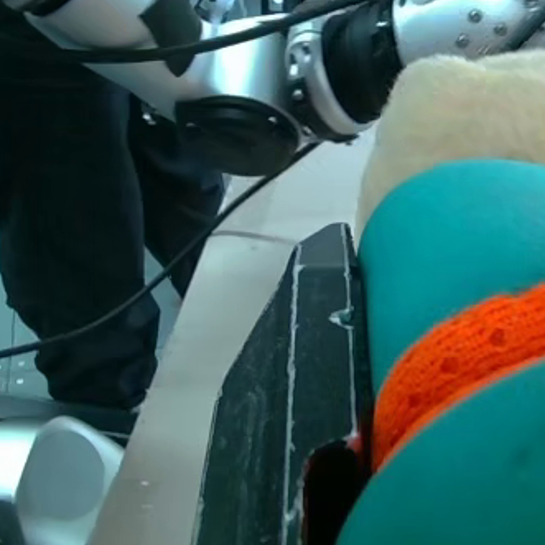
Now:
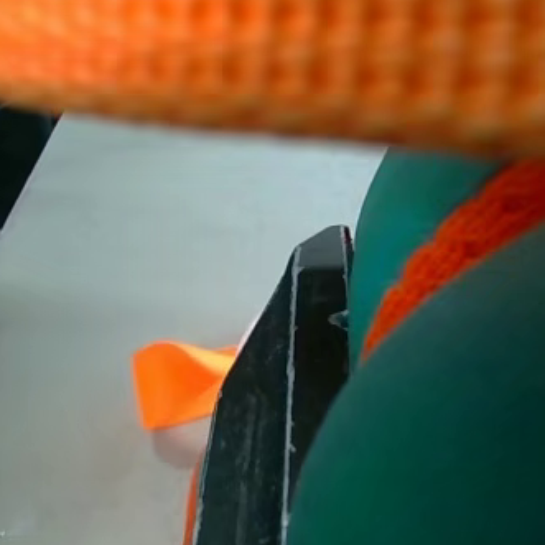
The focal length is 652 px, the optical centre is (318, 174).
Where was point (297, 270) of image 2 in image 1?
on the gripper
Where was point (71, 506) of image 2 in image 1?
out of view
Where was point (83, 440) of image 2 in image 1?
out of view
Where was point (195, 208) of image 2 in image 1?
hidden
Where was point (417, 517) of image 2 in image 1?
out of view
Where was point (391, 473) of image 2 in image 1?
out of view
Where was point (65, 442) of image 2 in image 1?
out of view
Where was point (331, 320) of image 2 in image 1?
on the gripper
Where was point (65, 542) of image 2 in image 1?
out of view
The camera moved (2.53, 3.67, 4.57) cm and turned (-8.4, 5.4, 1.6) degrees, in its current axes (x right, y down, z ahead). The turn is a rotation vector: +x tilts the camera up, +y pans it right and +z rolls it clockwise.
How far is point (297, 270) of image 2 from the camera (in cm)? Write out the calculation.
In image 1: it moves with the camera, so can't triangulate
Depth by eye ≈ 8.5 cm
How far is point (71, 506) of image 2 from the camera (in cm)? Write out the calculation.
In image 1: out of view, so can't triangulate
Depth by eye ≈ 20.6 cm
